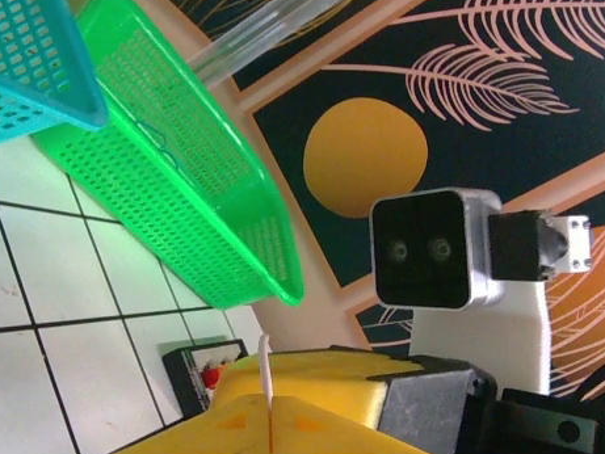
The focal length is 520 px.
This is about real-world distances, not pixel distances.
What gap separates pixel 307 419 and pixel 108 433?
1.072 feet

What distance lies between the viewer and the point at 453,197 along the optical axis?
180 millimetres

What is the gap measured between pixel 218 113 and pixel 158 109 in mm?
79

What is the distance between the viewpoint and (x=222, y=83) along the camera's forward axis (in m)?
0.843

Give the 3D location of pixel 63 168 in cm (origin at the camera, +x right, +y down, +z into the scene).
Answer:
(-21.7, -5.3, 45.4)

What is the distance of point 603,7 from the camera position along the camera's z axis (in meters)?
0.693

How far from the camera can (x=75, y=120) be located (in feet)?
1.038

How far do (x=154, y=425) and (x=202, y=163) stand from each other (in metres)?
0.393

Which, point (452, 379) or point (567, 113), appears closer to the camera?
point (452, 379)

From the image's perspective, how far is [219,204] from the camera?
2.429 ft

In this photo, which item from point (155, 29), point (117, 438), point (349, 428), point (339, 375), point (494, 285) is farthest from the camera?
point (155, 29)

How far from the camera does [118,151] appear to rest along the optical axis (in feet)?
1.428

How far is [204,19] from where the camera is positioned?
2.467 feet

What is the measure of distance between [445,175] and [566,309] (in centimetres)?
22.6

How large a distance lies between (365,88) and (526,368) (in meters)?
0.649

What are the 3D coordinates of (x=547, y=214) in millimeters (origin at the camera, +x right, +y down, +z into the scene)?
(83, -4, 184)

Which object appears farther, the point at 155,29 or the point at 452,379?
the point at 155,29

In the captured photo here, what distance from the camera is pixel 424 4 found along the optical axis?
75.9cm

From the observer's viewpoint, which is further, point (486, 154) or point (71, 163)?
point (486, 154)

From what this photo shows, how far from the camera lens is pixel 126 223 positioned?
499mm

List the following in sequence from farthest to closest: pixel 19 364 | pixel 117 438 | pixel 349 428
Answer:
pixel 117 438
pixel 19 364
pixel 349 428

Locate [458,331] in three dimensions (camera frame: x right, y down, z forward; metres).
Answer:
(0.056, 0.037, 0.191)

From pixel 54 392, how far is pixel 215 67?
24.21 inches
